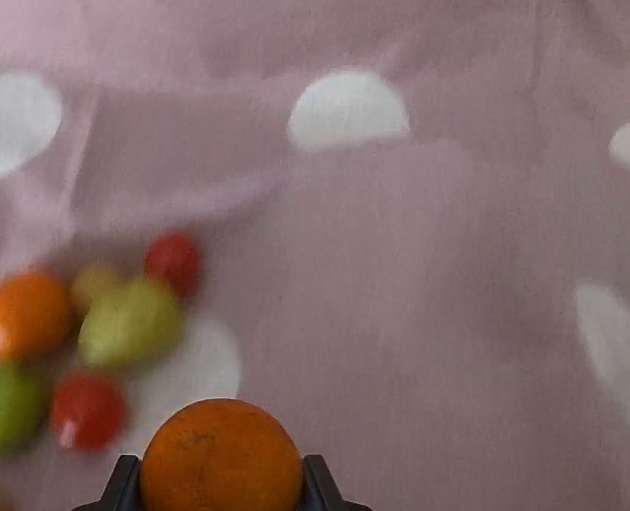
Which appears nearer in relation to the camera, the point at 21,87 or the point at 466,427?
the point at 466,427

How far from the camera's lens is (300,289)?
19.0 centimetres

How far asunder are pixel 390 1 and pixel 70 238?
205mm

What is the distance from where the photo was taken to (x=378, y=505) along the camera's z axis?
5.21 inches

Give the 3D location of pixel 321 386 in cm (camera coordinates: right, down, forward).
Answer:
(0.3, 4.8, 16.3)

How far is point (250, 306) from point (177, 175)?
0.075 metres

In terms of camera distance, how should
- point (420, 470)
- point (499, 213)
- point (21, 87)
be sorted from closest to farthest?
point (420, 470) → point (499, 213) → point (21, 87)

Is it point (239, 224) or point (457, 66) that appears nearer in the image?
point (239, 224)

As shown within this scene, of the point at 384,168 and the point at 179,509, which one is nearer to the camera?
the point at 179,509

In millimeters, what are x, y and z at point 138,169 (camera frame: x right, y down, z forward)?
(-85, -45, 212)

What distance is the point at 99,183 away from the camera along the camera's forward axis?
205mm

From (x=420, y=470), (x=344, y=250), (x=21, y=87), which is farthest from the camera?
(x=21, y=87)

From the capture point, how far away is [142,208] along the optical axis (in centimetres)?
19.8

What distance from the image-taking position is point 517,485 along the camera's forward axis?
125 mm

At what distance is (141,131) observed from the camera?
22.8 centimetres

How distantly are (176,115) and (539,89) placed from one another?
0.216 metres

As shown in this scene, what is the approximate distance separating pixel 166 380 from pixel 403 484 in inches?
3.99

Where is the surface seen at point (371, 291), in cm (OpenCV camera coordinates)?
(2.3, 1.4, 18.2)

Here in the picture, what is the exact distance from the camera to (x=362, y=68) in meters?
0.245

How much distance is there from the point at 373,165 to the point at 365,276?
51mm

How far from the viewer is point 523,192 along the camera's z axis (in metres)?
0.177

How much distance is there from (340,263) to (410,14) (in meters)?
0.148

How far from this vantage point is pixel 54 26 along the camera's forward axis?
0.673 ft
